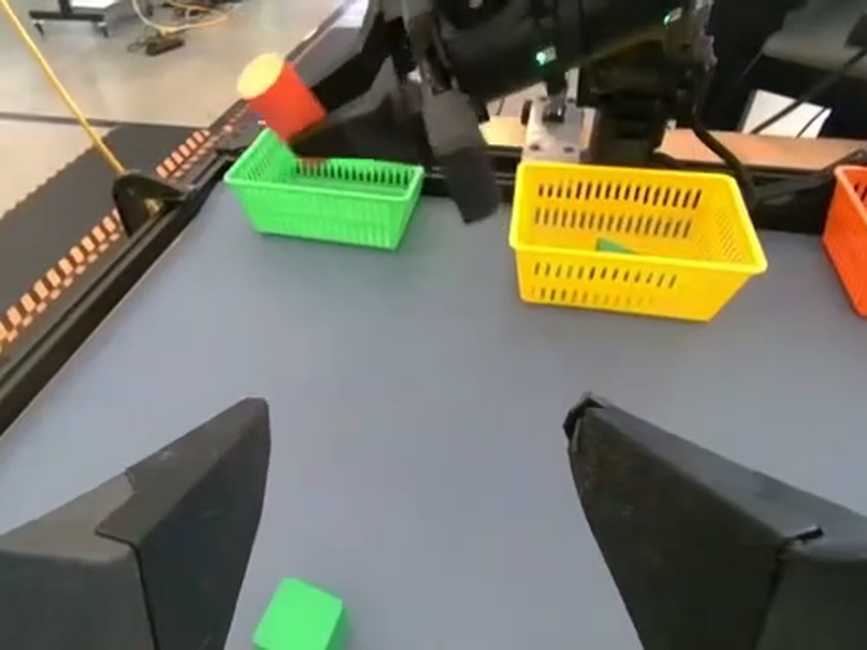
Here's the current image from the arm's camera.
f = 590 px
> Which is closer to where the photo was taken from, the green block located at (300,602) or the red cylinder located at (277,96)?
the green block
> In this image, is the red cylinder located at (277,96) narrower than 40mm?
yes
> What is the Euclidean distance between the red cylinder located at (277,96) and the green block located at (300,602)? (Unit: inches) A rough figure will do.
9in
